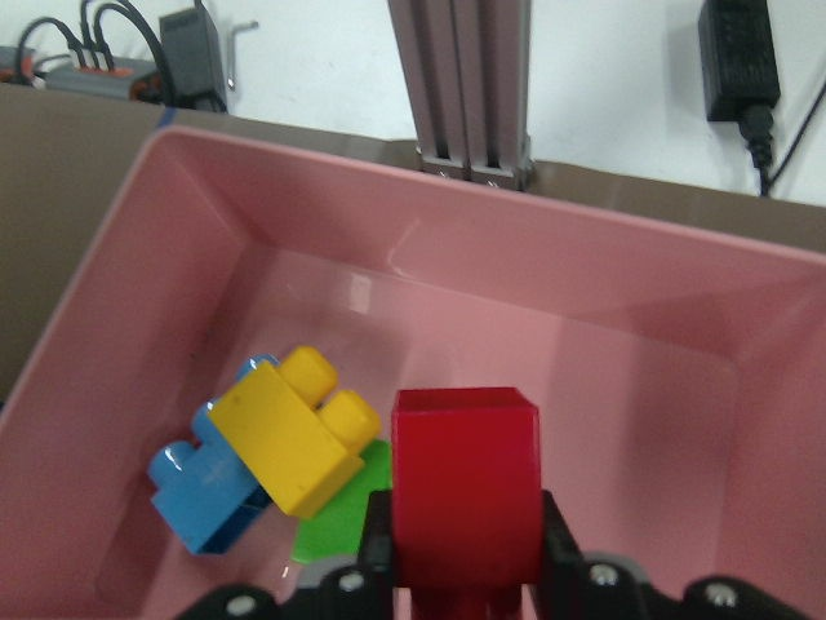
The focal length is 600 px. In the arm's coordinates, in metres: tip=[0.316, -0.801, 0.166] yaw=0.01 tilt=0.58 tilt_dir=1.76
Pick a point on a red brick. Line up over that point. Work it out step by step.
Red brick: pixel (463, 483)
Going straight down, the gripper lands at: (459, 526)
Error right in the image ≈ 0.004 m
Error up in the image ≈ 0.004 m
Image right, in the arm's axes = (cos(yaw), sin(yaw)) = (cos(0.01), sin(0.01)) = (1.000, 0.010)
Image up, in the arm's axes = (-sin(yaw), cos(yaw)) = (-0.010, 1.000)
Move = error right * image right + error up * image up = 0.004 * (1.000, 0.010) + 0.004 * (-0.010, 1.000) = (0.004, 0.004) m
Goal = tip + move = (0.316, -0.801) + (0.004, 0.004) = (0.320, -0.797) m
Length of the move = sqrt(0.004^2 + 0.004^2) = 0.006 m
Lined up already (within 0.02 m)? 0.006 < 0.02, so yes
